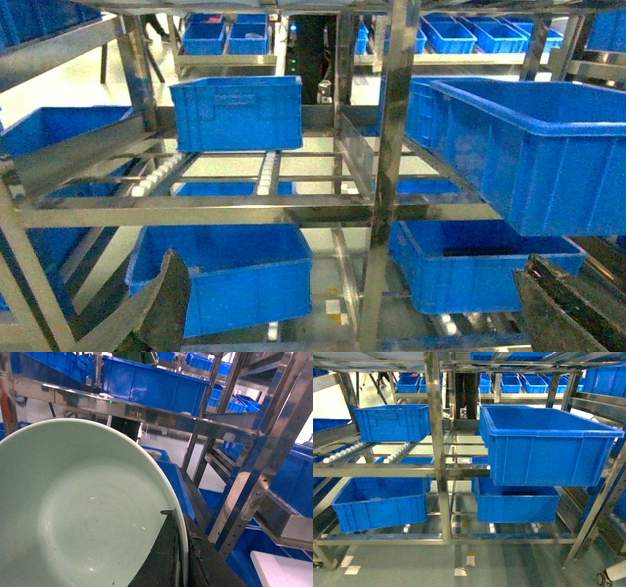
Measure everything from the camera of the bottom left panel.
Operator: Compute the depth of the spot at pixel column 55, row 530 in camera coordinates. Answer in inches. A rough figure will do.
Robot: Roughly 5 inches.
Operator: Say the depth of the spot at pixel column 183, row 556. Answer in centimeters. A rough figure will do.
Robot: Somewhere near 8 centimeters.
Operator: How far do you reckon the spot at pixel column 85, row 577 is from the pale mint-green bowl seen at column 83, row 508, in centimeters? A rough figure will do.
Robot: Estimated: 4 centimeters.
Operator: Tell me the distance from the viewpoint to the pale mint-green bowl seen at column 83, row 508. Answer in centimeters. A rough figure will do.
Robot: The depth is 13 centimeters.
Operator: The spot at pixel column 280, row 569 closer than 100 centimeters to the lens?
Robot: Yes.
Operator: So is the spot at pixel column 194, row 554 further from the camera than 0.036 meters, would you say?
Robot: Yes.
